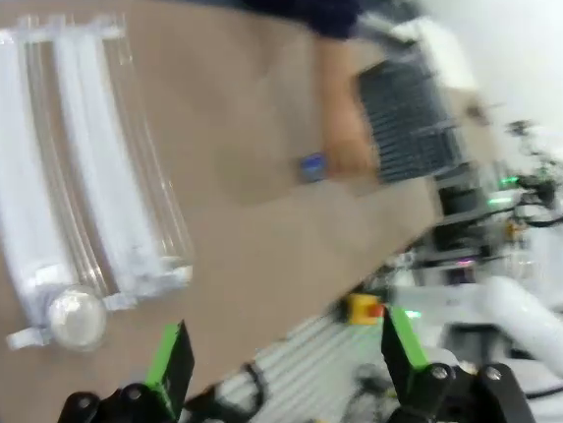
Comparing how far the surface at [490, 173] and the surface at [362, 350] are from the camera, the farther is the surface at [490, 173].
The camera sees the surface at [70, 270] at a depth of 0.355 meters.
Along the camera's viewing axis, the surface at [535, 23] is 2.816 meters out.
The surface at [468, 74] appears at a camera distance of 2.712 meters.
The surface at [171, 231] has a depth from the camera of 0.459 meters.
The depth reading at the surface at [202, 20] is 0.569 meters.
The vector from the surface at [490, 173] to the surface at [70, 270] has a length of 2.770 meters.
